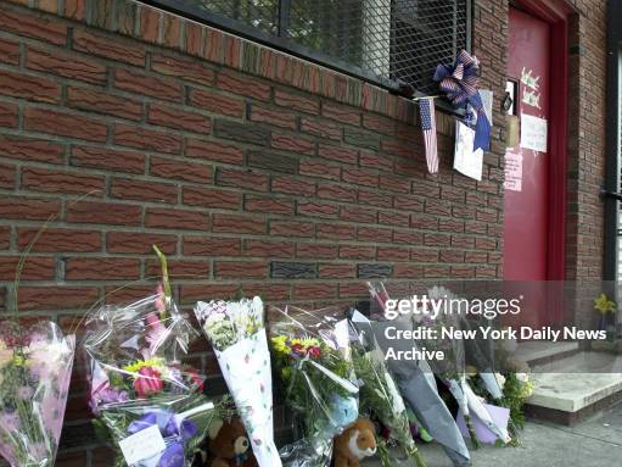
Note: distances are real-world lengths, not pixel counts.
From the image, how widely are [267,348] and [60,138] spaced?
3.90 feet

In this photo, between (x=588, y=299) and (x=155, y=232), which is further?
(x=588, y=299)

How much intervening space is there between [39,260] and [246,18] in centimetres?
160

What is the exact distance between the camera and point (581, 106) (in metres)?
5.66

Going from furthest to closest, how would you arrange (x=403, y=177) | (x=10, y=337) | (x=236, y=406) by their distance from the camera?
(x=403, y=177) > (x=236, y=406) > (x=10, y=337)

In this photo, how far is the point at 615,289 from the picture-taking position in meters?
5.31

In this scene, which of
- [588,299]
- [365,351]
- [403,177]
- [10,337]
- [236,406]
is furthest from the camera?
[588,299]

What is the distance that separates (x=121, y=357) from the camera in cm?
210

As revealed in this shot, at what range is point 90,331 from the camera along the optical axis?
2.10 m

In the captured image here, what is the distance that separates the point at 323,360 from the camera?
2.60 metres

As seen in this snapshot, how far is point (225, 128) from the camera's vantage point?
272 centimetres

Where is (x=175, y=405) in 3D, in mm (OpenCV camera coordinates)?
(-482, 611, 2022)

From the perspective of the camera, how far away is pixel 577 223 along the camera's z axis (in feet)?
18.1

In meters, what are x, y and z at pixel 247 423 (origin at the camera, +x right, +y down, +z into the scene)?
(-0.26, 0.77, 2.31)

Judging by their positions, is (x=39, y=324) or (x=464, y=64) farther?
(x=464, y=64)

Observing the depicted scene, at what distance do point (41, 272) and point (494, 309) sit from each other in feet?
9.91

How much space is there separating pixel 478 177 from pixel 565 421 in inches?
70.1

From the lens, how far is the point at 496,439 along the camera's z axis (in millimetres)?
3337

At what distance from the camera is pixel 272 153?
2.93m

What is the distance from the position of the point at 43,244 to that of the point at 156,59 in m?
0.93

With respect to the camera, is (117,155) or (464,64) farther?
(464,64)

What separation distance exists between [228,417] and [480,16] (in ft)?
11.6

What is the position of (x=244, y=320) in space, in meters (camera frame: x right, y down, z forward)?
(-0.28, 0.36, 2.38)
